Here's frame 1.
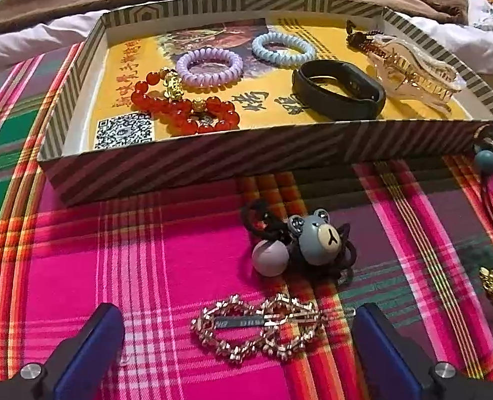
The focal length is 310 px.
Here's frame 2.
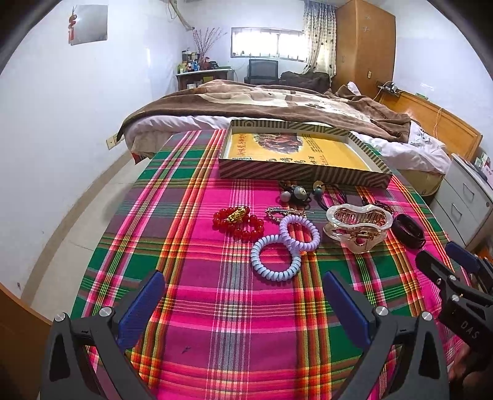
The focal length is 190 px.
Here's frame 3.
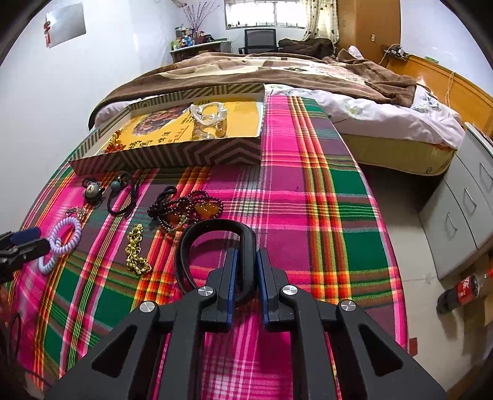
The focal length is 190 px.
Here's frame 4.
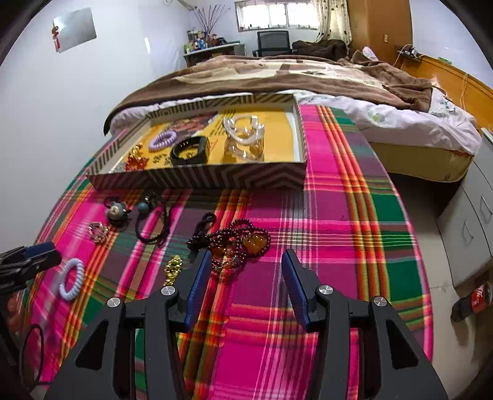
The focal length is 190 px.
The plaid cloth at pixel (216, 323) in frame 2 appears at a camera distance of 5.7 inches.
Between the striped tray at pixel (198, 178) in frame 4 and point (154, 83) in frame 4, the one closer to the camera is the striped tray at pixel (198, 178) in frame 4.
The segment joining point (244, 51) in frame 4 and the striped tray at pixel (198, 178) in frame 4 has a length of 110.9 inches.
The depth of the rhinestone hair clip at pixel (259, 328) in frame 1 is 4.4 inches.
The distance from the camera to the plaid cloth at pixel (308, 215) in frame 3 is 6.1 inches.
